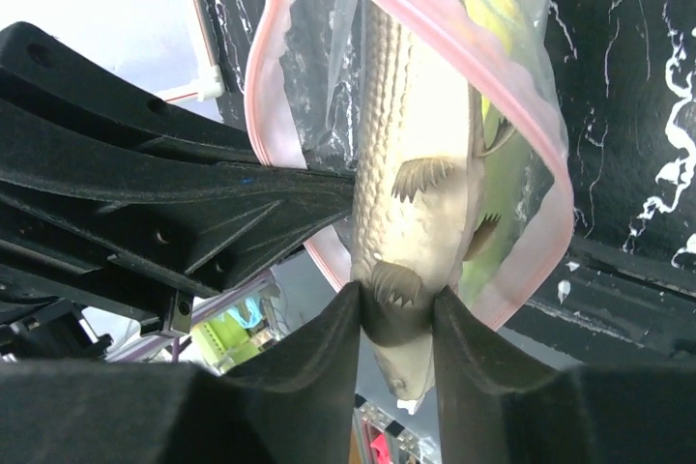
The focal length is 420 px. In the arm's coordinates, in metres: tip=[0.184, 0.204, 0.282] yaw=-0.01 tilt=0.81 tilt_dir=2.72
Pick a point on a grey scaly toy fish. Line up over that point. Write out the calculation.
Grey scaly toy fish: at (412, 145)
Where the gripper would land: (641, 118)
Gap right in the picture ≈ 0.004 m
Gap up in the picture ≈ 0.054 m (as if seen from straight overhead; perspective puts the point's pixel below the landing spot)
Picture right, in the arm's axes = (cos(yaw), sin(yaw)) = (cos(-0.01), sin(-0.01)) = (1.000, -0.010)
Picture up, in the arm's axes = (-sin(yaw), cos(yaw)) = (0.010, 1.000)
Move = gap right × picture right + gap up × picture up = 0.004 × (1.000, -0.010) + 0.054 × (0.010, 1.000) = (0.005, 0.054) m
Goal = tip + move = (0.184, 0.204) + (0.005, 0.054) = (0.189, 0.258) m
Distance to move = √(0.005² + 0.054²) = 0.054 m
Lined up to begin with (within 0.02 m)? 0.054 ≥ 0.02, so no
